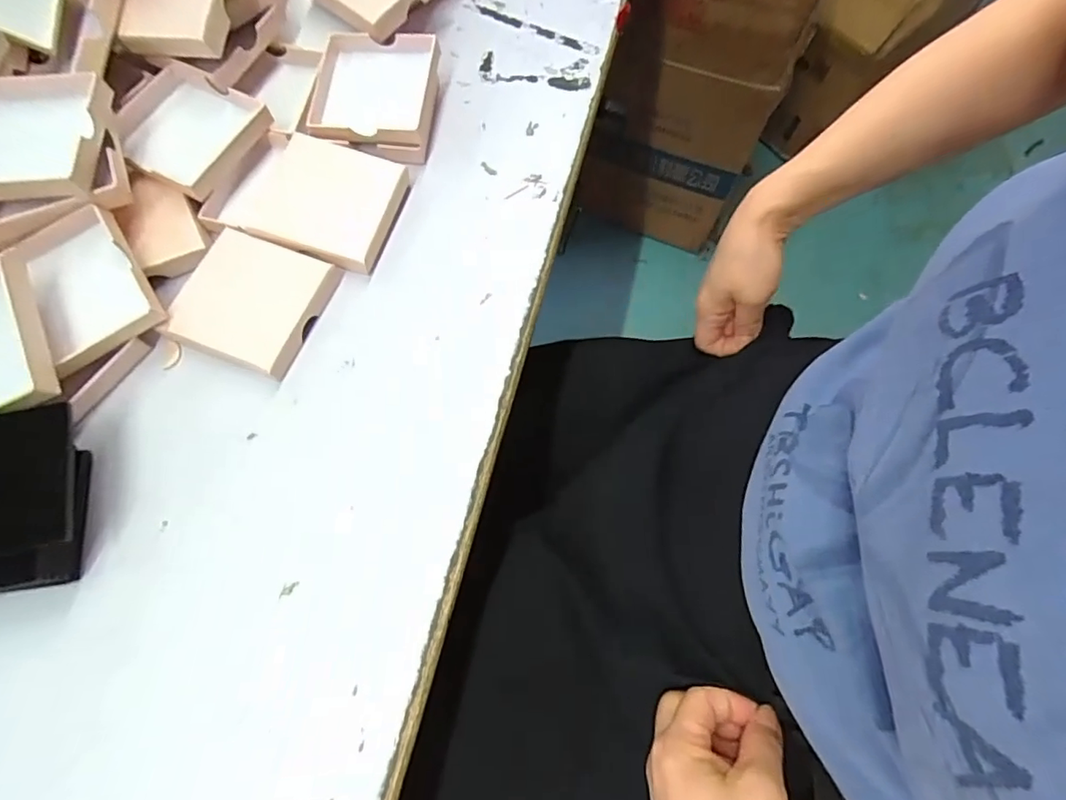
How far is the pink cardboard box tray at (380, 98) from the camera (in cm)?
37.9
